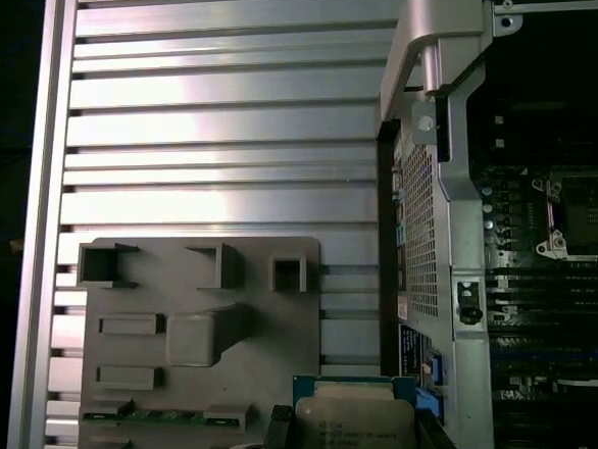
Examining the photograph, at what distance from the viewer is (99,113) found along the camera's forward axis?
1.328ft

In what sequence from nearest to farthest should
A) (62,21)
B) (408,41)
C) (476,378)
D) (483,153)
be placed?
(476,378), (408,41), (483,153), (62,21)

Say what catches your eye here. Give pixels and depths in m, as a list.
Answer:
- cpu [355,426]: 0.138 m
- grey fixture [202,343]: 0.220 m

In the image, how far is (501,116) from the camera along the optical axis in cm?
33.8

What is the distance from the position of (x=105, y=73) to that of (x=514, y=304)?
44.0cm

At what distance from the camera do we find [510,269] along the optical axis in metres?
0.332

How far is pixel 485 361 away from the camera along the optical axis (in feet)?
0.608

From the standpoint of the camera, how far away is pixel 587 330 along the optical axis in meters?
0.320

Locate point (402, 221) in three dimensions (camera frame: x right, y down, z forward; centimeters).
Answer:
(8.1, -0.2, 32.0)

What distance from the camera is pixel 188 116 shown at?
0.395m

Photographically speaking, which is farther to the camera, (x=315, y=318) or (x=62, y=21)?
(x=62, y=21)

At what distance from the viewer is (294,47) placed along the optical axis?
39.3cm

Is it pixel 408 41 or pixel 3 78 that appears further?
pixel 3 78

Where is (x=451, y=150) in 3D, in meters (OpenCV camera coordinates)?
(0.081, -0.039, 0.217)

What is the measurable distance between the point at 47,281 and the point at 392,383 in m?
0.360

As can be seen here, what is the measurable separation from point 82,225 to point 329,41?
0.979 feet

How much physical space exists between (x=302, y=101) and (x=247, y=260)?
6.23 inches

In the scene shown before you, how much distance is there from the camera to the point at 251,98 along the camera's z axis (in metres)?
0.391
